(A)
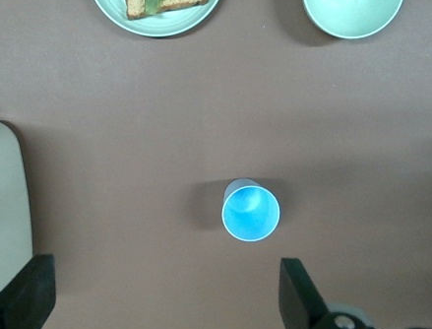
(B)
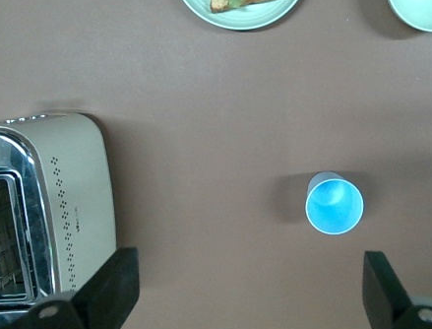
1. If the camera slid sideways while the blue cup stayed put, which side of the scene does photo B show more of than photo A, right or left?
Left.
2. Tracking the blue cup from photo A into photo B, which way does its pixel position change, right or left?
Right.
